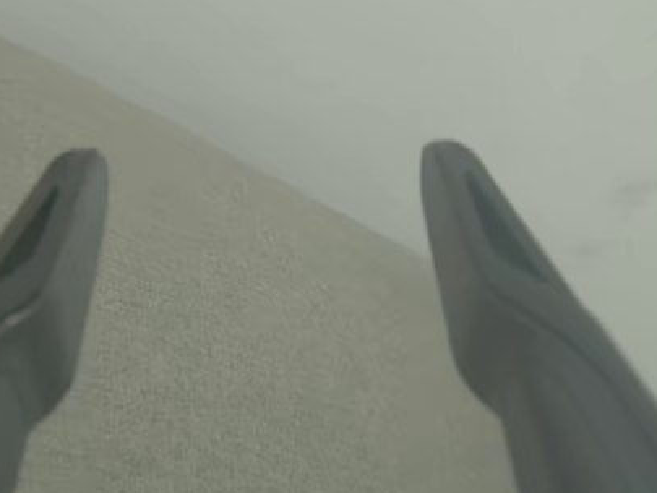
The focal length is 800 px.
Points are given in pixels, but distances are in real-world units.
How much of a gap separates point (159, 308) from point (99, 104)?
6.21 inches

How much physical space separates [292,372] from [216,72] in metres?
0.360

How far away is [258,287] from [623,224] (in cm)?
63.7

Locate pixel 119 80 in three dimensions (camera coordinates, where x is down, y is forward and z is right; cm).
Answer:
(-14.0, 65.2, -17.9)

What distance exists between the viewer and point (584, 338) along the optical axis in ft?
0.253

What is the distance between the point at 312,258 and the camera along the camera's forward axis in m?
0.485

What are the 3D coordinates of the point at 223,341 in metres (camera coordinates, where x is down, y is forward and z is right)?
(0.041, 0.366, -0.048)

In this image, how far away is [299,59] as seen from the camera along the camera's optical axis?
68.2 cm

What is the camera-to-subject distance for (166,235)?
15.46 inches

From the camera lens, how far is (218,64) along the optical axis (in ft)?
2.182

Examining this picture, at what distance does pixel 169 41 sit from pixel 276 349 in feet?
1.144

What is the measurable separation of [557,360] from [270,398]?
296 mm

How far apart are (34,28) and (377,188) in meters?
0.364

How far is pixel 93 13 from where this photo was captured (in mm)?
607

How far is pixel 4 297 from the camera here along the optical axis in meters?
0.082

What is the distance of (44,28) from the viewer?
607mm

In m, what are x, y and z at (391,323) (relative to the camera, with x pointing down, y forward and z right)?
(0.045, 0.495, 0.036)

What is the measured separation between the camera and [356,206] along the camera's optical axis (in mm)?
811
